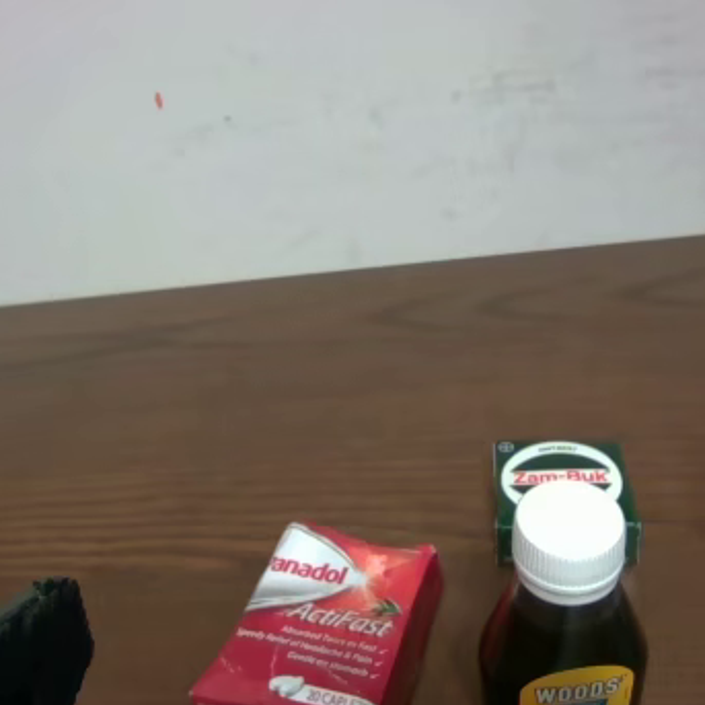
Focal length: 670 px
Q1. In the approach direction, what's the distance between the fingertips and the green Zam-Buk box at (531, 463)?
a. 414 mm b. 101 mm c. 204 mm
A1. c. 204 mm

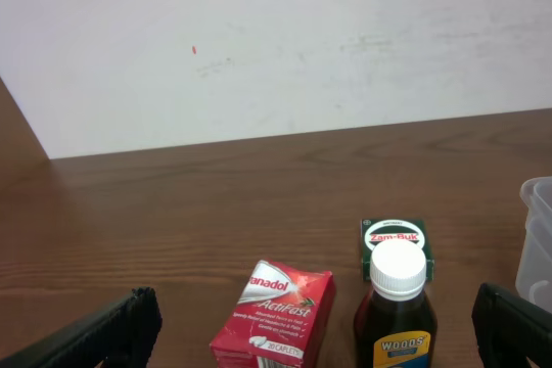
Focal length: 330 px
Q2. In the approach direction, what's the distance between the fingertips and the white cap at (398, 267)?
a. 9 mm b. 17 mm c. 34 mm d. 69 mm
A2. d. 69 mm

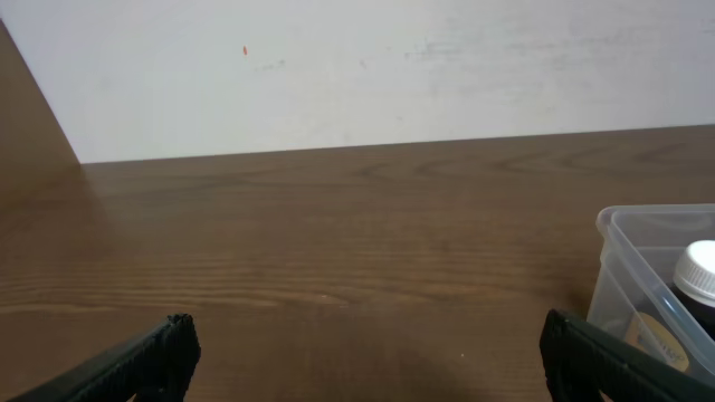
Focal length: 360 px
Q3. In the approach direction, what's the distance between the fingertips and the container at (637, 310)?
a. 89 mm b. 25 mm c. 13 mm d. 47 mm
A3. a. 89 mm

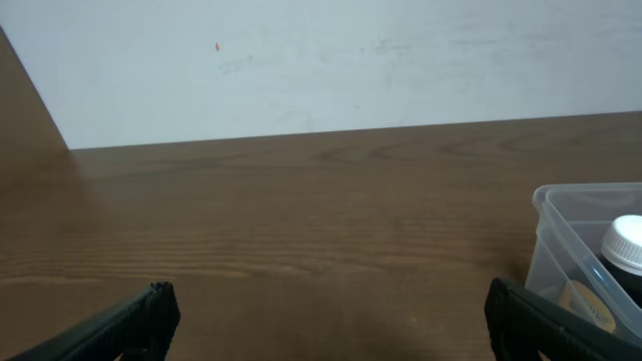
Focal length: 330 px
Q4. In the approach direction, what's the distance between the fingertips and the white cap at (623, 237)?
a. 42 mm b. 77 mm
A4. b. 77 mm

